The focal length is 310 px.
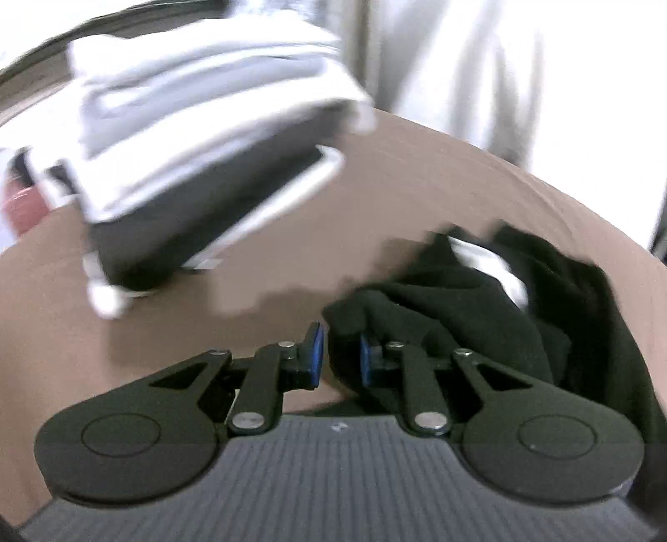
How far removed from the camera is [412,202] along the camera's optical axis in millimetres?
429

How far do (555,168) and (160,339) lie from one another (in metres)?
0.863

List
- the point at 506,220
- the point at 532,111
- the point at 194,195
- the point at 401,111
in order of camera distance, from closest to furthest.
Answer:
the point at 194,195, the point at 506,220, the point at 532,111, the point at 401,111

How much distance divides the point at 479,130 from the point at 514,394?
0.837 m

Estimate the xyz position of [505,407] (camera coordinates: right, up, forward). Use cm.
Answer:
(4.2, -3.2, 6.5)

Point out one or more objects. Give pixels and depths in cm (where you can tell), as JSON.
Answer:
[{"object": "tan tabletop", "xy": [417, 186], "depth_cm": 45.4}, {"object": "black garment", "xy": [479, 308]}]

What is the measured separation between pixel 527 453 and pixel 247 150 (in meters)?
0.362

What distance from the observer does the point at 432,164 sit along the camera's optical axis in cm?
50.2

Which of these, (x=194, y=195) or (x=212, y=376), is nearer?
(x=212, y=376)

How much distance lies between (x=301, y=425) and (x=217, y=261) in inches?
12.16

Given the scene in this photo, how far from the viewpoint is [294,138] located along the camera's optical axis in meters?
0.368

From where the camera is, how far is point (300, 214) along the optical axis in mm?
399

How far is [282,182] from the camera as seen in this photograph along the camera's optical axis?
1.275ft

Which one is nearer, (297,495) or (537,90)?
(297,495)

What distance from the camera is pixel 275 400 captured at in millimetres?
74

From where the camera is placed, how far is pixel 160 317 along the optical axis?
11.31 inches

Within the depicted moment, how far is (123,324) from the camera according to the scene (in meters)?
0.278

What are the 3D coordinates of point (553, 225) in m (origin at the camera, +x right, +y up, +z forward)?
(0.358, 0.088, 0.420)
